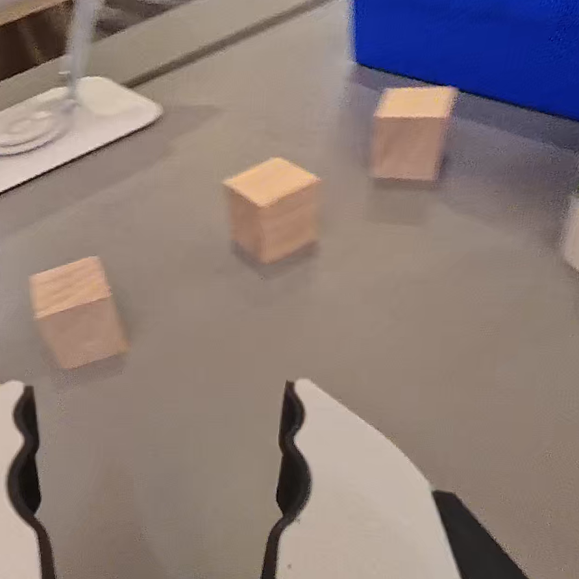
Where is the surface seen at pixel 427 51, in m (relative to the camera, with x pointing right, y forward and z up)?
(0.091, 0.493, 0.165)

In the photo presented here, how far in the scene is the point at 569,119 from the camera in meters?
0.438

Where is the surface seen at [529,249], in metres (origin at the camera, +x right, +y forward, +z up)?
(0.120, 0.331, 0.012)

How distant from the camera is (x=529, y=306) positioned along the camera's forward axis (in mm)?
296

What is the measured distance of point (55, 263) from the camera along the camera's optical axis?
0.347 meters

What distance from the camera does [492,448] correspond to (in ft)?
0.748

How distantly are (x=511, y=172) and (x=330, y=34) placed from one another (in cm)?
30.3

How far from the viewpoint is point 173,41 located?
2.170 feet

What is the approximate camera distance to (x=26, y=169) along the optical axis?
0.449m

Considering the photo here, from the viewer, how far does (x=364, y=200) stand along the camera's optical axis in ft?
1.248

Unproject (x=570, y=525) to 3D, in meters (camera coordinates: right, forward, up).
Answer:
(0.099, 0.202, -0.089)

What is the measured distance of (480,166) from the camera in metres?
0.401

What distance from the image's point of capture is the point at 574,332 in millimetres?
281
